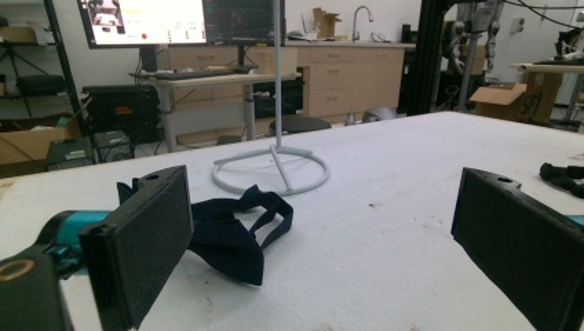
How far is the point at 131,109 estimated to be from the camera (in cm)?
243.1

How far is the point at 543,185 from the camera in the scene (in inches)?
12.52

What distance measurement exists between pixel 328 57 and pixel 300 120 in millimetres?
1645

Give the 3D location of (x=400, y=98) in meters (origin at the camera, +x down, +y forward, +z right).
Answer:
(-0.803, 3.599, 1.301)

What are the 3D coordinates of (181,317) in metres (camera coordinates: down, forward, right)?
(0.083, 0.161, -0.060)

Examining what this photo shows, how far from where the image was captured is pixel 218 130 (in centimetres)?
266.6

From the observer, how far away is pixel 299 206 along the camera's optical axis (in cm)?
27.8

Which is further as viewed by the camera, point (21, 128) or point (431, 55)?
point (21, 128)

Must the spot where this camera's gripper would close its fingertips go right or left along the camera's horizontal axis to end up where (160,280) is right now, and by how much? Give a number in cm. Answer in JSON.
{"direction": "left", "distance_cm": 4.3}

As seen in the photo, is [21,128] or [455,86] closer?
[21,128]

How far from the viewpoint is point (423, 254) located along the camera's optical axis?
0.211m

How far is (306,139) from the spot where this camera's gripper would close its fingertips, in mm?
370

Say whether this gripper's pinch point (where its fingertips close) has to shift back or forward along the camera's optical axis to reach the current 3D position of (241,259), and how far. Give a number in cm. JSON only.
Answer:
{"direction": "forward", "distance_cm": 6.2}

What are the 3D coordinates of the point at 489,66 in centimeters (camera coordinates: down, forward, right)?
(-107.7, 324.8, 216.2)

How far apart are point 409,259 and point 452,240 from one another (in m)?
0.046

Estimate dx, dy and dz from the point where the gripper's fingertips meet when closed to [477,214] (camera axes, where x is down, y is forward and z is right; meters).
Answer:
(0.007, -0.024, 0.046)

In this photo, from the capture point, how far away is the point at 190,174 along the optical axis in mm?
347

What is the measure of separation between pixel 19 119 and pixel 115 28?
1367 mm

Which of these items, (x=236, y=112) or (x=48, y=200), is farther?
(x=236, y=112)

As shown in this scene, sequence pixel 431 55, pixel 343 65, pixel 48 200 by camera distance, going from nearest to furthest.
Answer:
pixel 48 200 → pixel 431 55 → pixel 343 65

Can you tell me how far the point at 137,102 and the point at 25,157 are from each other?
0.844 meters

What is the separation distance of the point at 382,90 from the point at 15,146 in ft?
10.648

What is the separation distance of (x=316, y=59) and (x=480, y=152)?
2684mm

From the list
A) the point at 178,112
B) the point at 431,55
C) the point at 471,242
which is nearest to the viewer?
the point at 471,242

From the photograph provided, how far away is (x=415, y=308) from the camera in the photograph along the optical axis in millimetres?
167

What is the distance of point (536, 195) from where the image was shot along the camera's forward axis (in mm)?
297

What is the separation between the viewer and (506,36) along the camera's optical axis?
12.557ft
